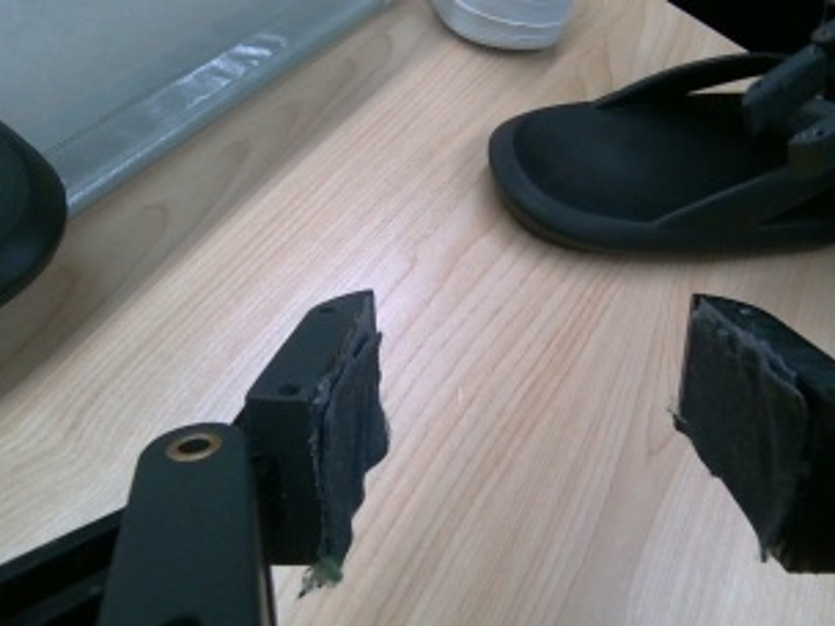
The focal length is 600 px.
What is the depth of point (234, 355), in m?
0.22
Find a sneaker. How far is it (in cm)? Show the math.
Location: (531, 31)
Endpoints: (446, 24), (564, 24)
Span in pixels = 564 - 446 = 118 px
Actual span ≈ 6.9 cm
Distance = focal length * actual span / span in pixels = 600 * 6.9 / 118 = 35.1 cm
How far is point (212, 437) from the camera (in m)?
0.07
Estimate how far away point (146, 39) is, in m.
0.28
